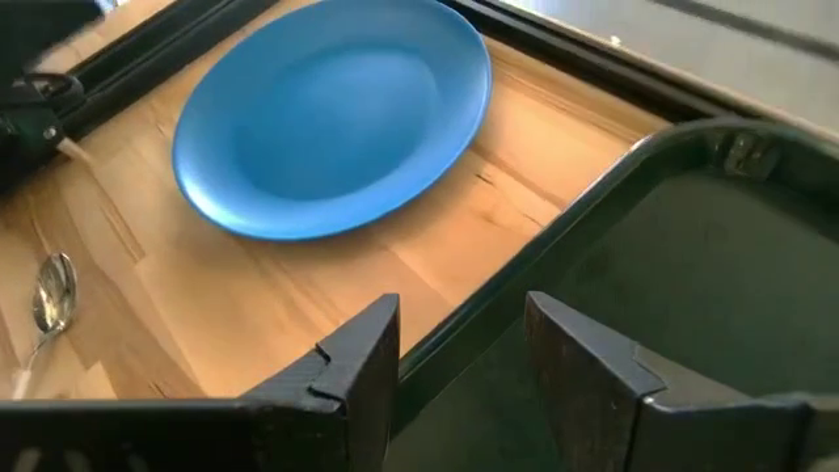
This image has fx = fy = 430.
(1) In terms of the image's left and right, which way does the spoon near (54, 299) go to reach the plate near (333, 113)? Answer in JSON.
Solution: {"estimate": "right"}
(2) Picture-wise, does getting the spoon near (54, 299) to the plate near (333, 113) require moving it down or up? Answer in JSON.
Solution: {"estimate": "up"}
